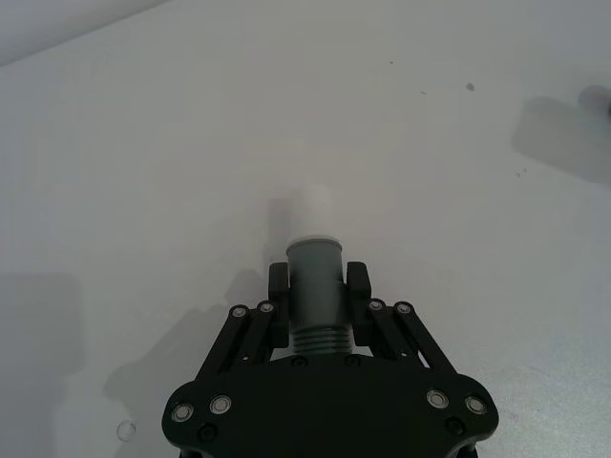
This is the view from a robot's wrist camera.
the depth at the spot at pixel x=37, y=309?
Roughly 169 millimeters from the viewpoint.

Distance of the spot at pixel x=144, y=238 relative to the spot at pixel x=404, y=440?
147 millimeters or so.

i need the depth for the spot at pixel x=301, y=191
I'd say 190 millimeters.

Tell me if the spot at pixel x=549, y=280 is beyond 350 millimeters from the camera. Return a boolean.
false

